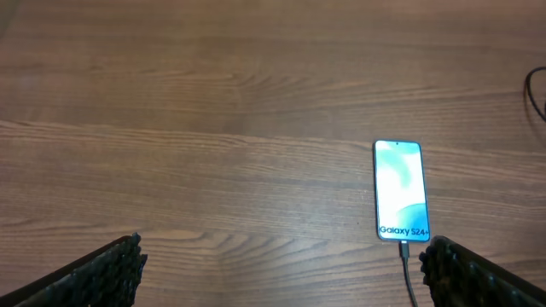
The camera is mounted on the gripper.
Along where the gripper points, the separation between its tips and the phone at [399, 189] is 29 centimetres.
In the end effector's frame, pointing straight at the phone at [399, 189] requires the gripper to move down.
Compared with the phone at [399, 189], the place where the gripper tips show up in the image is lower.
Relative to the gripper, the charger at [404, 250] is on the right.
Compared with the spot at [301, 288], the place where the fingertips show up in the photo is higher.
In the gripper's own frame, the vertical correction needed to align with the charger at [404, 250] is 23 centimetres down.
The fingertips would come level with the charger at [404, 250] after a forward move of 23 centimetres.
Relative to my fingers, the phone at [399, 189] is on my right.
